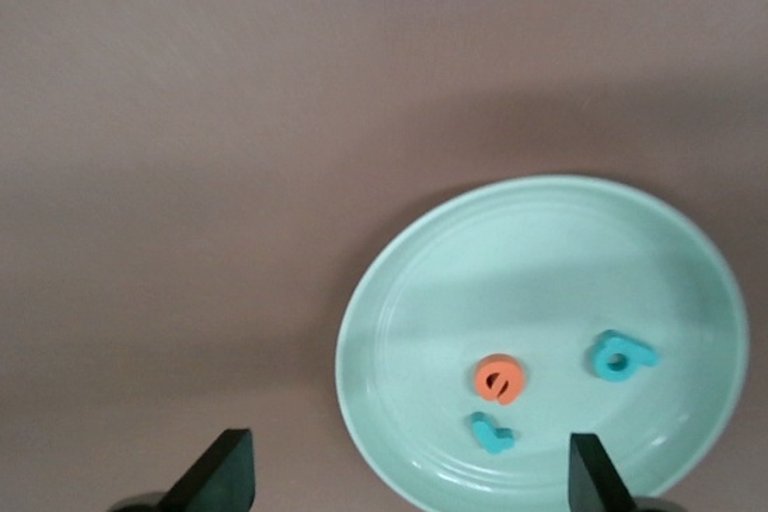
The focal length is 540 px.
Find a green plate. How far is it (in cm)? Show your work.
Position in the image: (421, 289)
Opposite edges: (349, 430), (732, 275)
Apparent size = sqrt((732 - 349)**2 + (430 - 275)**2) = 413 px
Real size ~ 19.6 cm
Distance from the camera = focal length * real size / apparent size = 540 * 19.6 / 413 = 25.6 cm
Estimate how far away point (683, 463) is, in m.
0.281
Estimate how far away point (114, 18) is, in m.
0.230
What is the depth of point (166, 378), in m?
0.288
